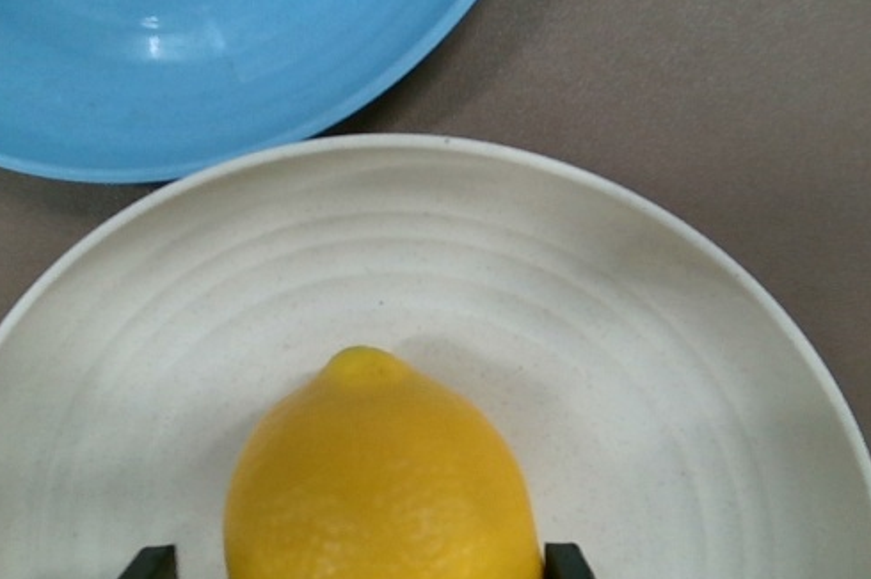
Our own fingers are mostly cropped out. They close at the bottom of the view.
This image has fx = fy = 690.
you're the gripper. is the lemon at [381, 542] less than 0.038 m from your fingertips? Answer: nope
